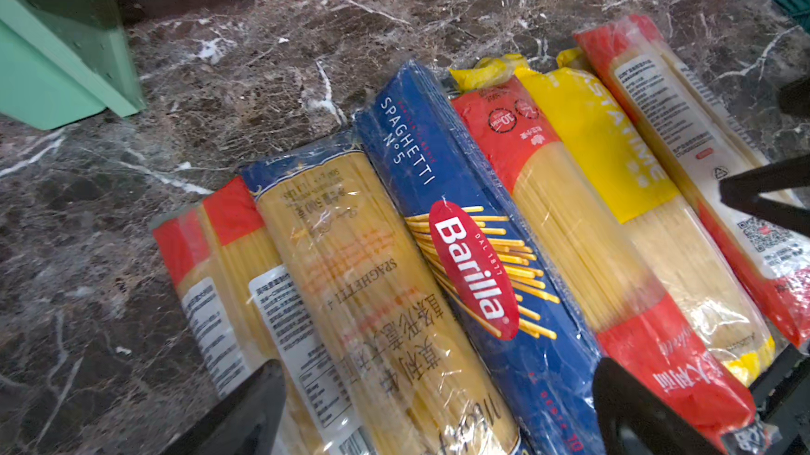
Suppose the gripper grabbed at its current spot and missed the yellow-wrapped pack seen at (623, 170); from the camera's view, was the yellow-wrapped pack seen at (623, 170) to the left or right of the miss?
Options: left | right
right
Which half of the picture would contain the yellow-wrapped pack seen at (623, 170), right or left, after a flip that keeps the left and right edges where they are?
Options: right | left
right
